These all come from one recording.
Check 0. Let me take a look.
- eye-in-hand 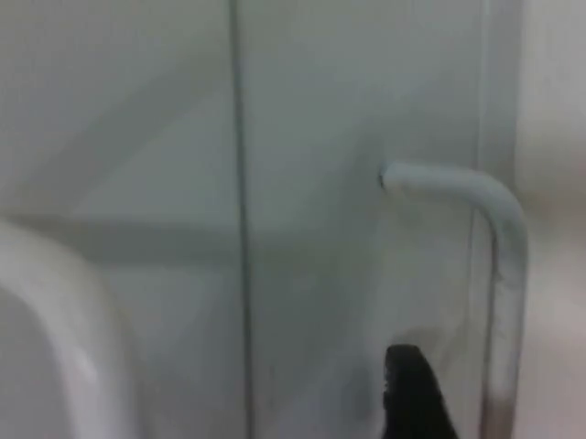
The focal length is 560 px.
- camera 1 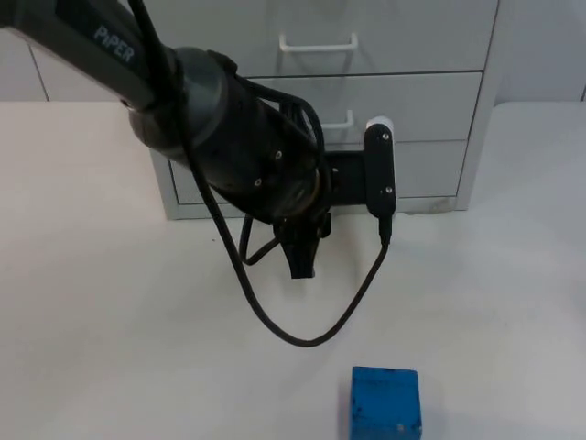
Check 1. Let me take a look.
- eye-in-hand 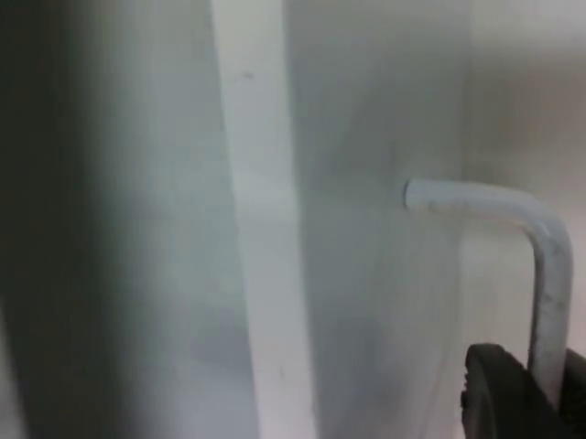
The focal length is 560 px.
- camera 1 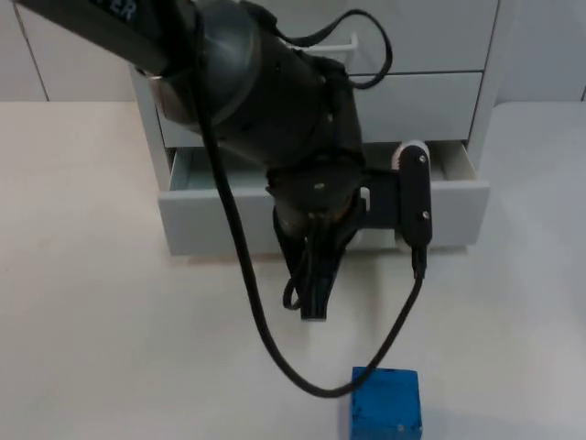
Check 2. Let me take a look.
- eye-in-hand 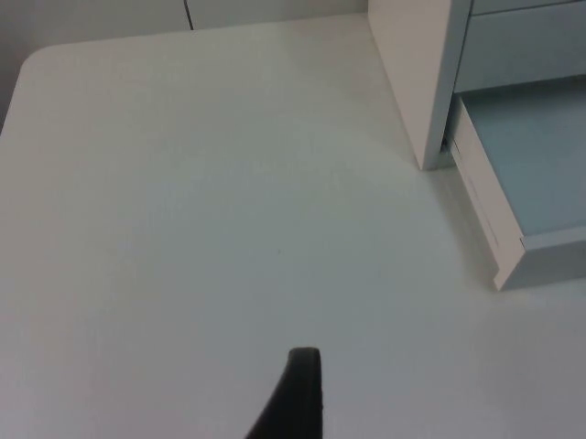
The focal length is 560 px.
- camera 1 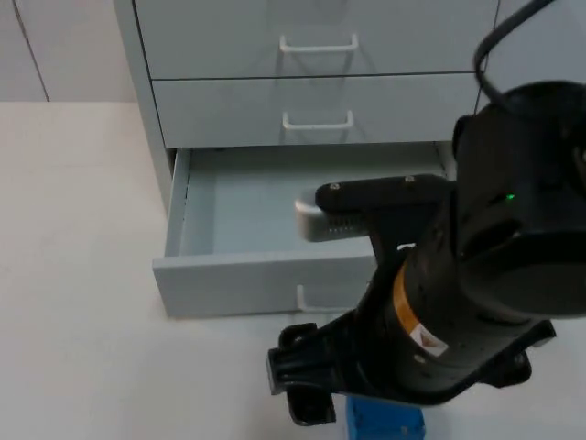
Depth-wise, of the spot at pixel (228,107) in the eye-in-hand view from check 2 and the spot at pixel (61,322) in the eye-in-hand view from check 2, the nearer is the spot at pixel (61,322) in the eye-in-hand view from check 2.
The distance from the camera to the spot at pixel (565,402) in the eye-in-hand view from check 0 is 15.0 cm.
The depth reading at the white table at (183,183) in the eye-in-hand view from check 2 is 56.8 cm.
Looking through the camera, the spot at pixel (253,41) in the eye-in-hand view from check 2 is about 69.2 cm away.
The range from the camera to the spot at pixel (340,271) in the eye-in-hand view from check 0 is 12.2 cm.
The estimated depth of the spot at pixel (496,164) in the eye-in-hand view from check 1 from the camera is 15.1 cm.
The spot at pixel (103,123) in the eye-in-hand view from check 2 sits 62.4 cm from the camera.
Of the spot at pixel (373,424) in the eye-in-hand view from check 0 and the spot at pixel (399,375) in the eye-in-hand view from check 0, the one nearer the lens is the spot at pixel (399,375) in the eye-in-hand view from check 0.
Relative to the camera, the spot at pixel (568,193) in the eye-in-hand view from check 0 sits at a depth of 14.3 cm.
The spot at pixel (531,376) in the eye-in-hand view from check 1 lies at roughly 10.1 cm from the camera.
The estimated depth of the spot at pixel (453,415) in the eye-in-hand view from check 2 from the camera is 42.2 cm.
